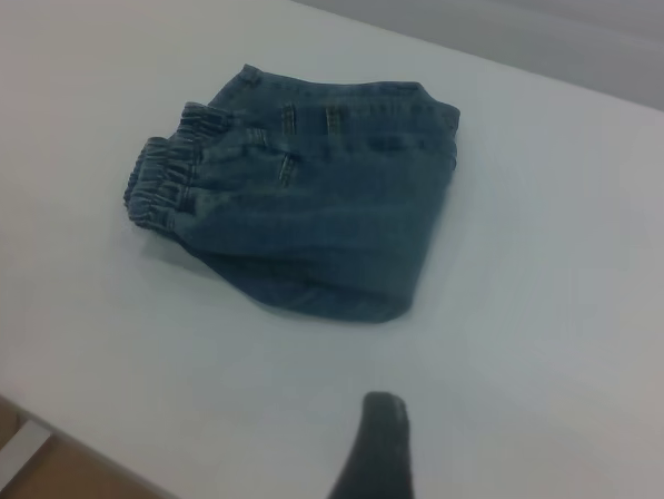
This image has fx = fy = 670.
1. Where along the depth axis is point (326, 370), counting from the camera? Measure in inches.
20.1 inches
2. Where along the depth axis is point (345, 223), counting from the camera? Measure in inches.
22.6 inches
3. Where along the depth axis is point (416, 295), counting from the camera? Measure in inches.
21.9 inches
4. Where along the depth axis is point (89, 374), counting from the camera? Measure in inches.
20.0 inches
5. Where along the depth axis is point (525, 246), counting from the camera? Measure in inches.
23.3 inches
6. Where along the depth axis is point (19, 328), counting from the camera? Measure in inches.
21.0 inches
